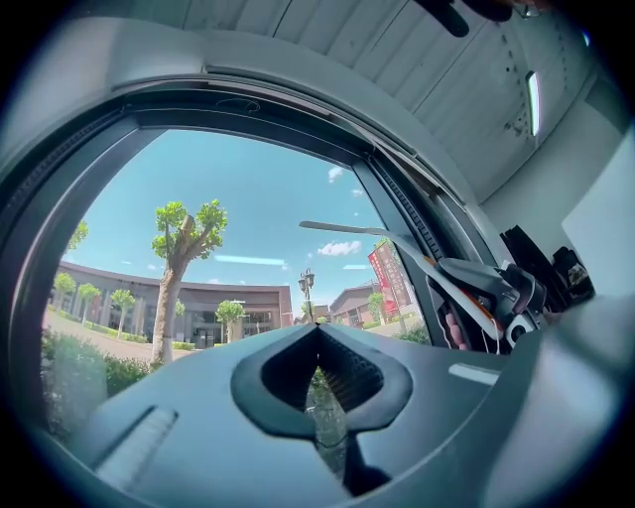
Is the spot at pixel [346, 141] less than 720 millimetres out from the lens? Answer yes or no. yes
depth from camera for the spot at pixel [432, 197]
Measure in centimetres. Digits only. 167.6
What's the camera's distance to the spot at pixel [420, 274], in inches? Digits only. 10.5
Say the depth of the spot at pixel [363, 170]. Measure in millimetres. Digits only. 440
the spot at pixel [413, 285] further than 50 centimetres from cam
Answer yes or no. no
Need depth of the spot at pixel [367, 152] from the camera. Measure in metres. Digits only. 0.432
